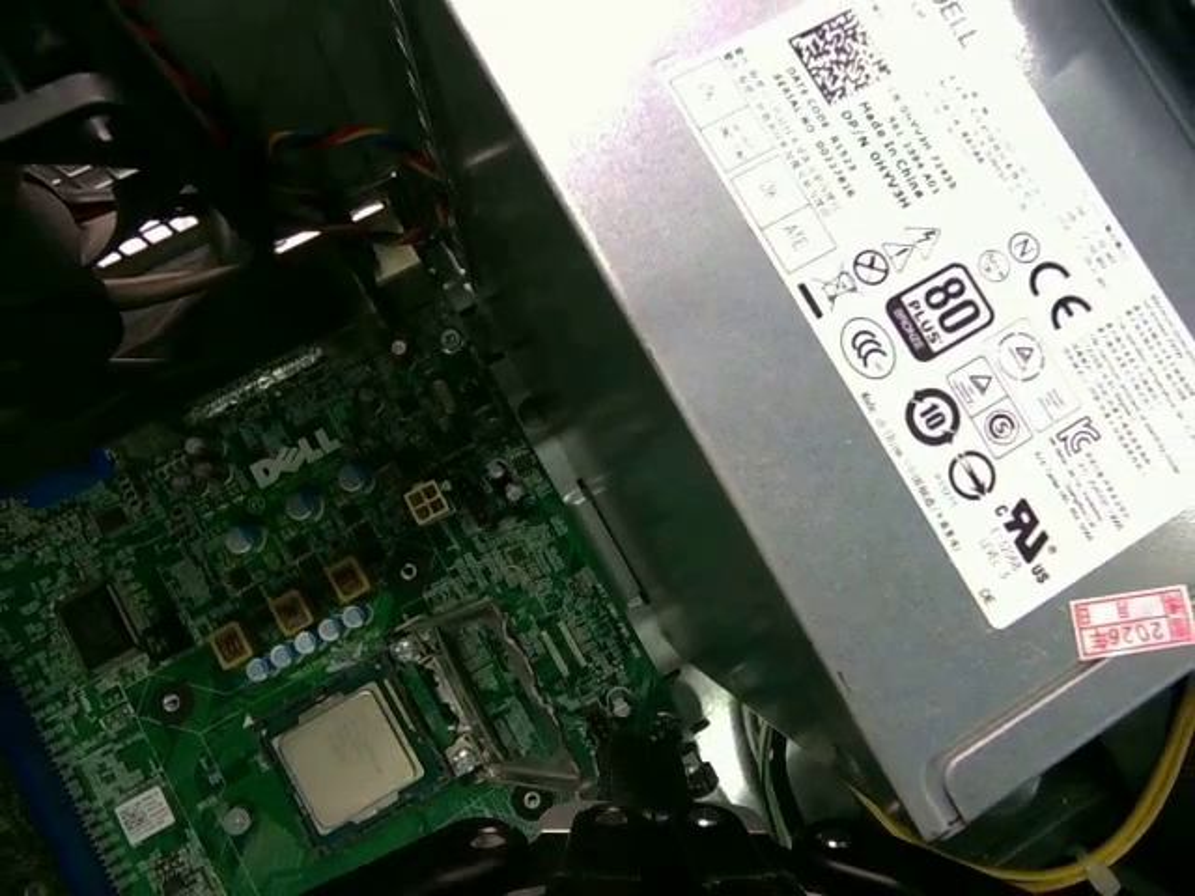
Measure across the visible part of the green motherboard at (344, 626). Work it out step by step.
True span ≈ 16.0 cm
Endpoints: (59, 770), (569, 513)
Apparent span = sqrt((569 - 59)^2 + (770 - 513)^2) = 571 px
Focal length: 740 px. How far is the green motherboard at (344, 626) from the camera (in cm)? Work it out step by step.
Distance = focal length * true span / apparent span = 740 * 16.0 / 571 = 20.7 cm
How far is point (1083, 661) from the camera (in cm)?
8.6
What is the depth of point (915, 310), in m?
0.089
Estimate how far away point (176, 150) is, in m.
0.101
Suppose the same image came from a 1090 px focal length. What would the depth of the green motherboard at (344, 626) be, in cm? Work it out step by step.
Distance = focal length * true span / apparent span = 1090 * 16.0 / 571 = 30.5 cm
